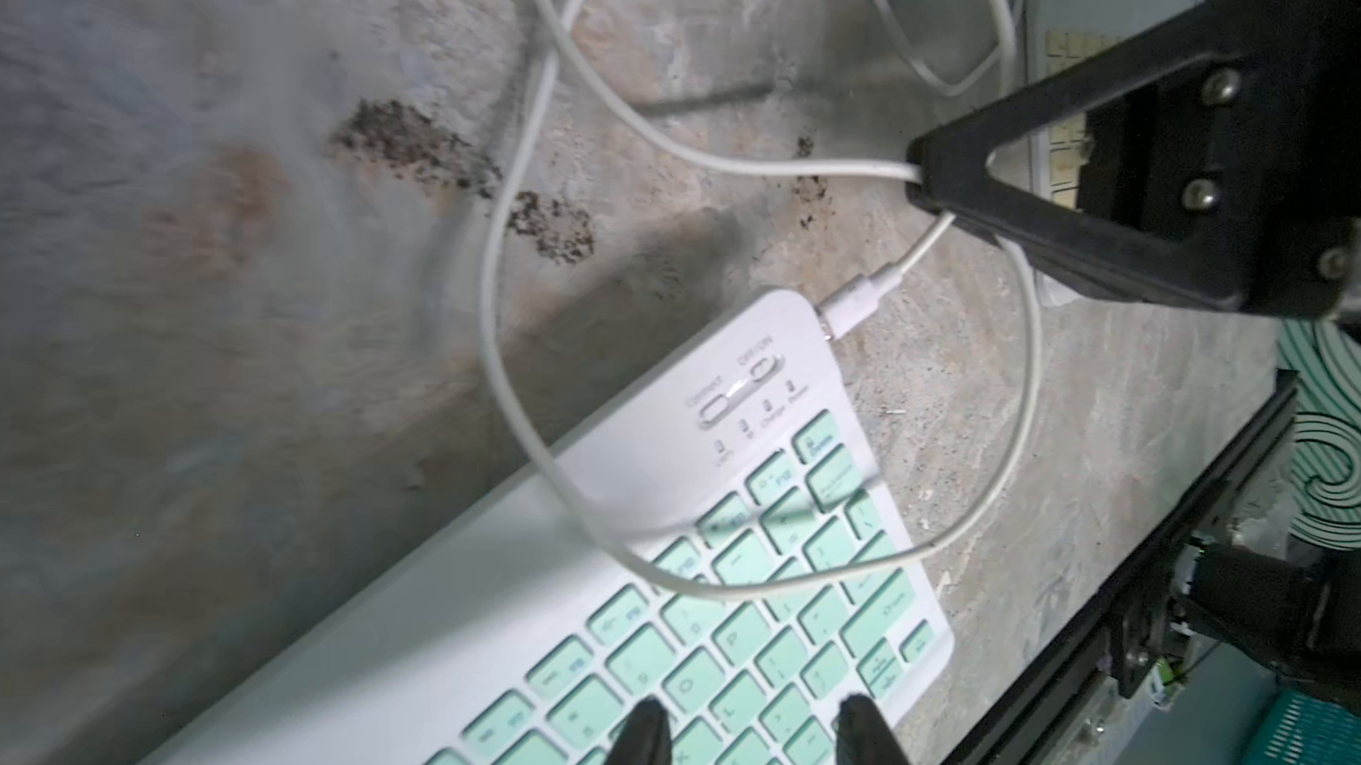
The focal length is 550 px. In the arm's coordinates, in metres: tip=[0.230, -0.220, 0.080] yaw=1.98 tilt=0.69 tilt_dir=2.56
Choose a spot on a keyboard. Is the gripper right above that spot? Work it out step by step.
Keyboard: at (507, 610)
Where the gripper would land: (623, 595)
Offset right in the image ≈ -0.028 m
Offset up in the image ≈ 0.002 m
Image right, in the arm's axes = (cos(yaw), sin(yaw)) = (cos(1.98), sin(1.98)) = (-0.398, 0.917)
Image up, in the arm's axes = (-sin(yaw), cos(yaw)) = (-0.917, -0.398)
Move = offset right × image right + offset up × image up = -0.028 × (-0.398, 0.917) + 0.002 × (-0.917, -0.398) = (0.009, -0.026) m
New position = tip + move = (0.230, -0.220) + (0.009, -0.026) = (0.239, -0.246) m
Distance to move = √(0.009² + (-0.026)²) = 0.028 m
Lined up (within 0.02 m)? 0.028 ≥ 0.02, so no
